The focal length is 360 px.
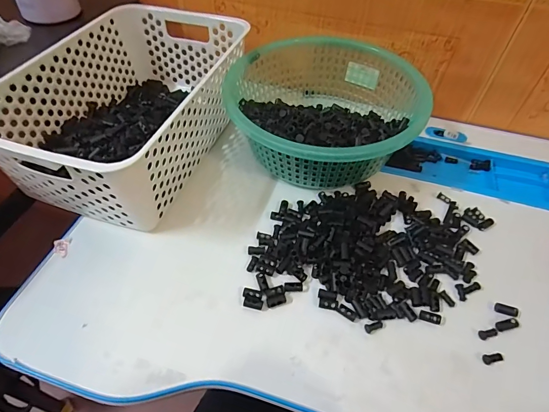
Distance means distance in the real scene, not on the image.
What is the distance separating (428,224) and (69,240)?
0.390m

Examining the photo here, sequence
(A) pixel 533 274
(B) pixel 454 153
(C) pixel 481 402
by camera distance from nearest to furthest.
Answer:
(C) pixel 481 402 → (A) pixel 533 274 → (B) pixel 454 153

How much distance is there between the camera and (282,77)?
517mm

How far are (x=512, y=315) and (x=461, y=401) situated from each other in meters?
0.099

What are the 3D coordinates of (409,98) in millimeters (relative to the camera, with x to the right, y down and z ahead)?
(168, -134, 444)

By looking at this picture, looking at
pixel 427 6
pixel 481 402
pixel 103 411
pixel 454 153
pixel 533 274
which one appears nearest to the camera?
pixel 481 402

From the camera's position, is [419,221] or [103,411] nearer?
[419,221]

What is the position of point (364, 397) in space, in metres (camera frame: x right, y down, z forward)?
(0.072, 0.155, 0.287)

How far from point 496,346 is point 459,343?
0.104 feet

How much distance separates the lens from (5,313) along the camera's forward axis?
0.325 m

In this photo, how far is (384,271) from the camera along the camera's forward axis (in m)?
0.357

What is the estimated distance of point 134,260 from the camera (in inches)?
14.23

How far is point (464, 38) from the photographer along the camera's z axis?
18.14 inches

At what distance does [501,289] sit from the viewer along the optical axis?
1.151 ft

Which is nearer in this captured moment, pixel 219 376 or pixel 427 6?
pixel 219 376

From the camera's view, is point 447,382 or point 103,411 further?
point 103,411

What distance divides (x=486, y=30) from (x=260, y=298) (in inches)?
16.98

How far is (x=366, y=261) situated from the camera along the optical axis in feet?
1.176

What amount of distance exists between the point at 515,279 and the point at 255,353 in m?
0.268

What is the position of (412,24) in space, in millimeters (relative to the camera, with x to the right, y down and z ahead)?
(181, -237, 465)

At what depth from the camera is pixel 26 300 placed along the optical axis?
331 mm

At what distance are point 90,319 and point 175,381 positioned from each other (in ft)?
0.332

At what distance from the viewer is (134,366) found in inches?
11.70
